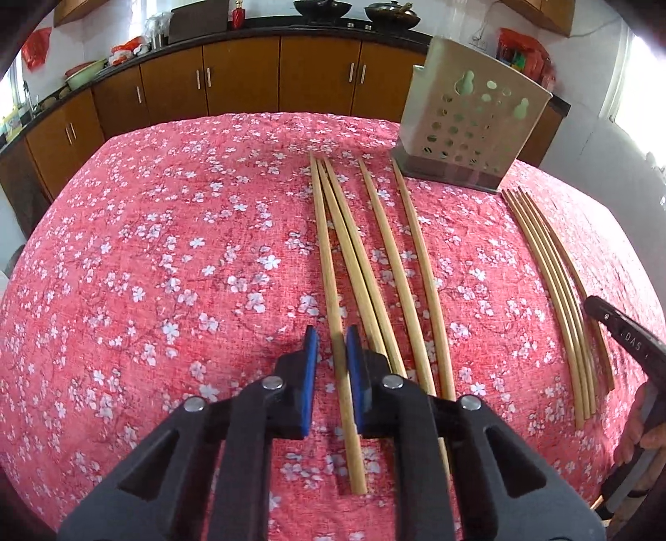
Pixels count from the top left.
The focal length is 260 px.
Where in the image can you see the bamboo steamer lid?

I don't see any bamboo steamer lid in this image.

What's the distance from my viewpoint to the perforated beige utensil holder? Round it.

Roughly 18 centimeters.

